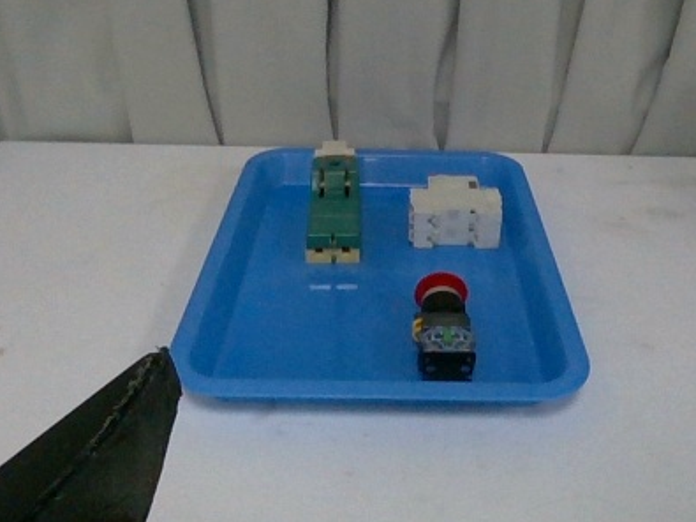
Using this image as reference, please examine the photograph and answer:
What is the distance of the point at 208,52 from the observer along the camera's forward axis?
0.69 m

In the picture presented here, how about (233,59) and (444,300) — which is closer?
(444,300)

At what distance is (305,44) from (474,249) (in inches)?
10.11

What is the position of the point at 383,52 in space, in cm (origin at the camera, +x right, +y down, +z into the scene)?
(3.4, -19.9, 65.9)

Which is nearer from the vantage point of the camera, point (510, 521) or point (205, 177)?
point (510, 521)

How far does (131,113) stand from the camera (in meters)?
0.72

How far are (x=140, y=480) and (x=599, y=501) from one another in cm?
35.5

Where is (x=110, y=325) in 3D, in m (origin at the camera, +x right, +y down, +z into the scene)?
(-0.170, 0.045, 0.519)

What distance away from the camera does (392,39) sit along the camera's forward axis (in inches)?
25.60

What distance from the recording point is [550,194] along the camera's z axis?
66.7 centimetres

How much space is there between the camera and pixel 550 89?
674mm

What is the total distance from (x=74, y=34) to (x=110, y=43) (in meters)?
0.03

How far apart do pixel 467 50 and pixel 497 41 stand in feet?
0.10

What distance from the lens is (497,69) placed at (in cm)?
66.5

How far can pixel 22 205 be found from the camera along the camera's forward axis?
662 millimetres

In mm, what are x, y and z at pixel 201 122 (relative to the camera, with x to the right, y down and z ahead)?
(-150, -143, 727)

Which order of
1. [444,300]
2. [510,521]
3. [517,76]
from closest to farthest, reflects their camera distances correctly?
[510,521]
[444,300]
[517,76]

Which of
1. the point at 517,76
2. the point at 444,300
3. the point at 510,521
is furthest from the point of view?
the point at 517,76

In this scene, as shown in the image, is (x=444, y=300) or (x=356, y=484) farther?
(x=444, y=300)

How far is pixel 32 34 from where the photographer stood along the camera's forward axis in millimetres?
689

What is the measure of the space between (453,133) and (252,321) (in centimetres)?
31.4

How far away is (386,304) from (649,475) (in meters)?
0.21

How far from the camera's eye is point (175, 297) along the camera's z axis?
0.54 meters
